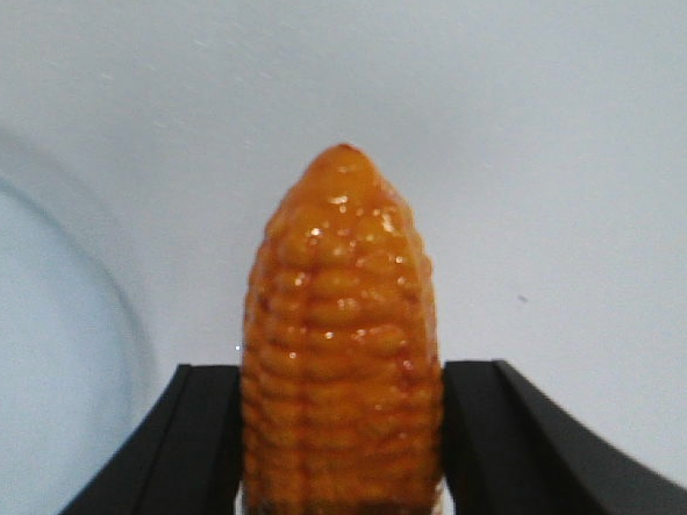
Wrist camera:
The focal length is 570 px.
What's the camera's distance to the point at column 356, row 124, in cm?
21.8
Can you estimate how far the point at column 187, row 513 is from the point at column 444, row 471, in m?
0.049
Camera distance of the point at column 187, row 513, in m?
0.076
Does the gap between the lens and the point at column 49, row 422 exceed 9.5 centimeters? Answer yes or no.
Yes
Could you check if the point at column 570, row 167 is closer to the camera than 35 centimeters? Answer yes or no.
Yes
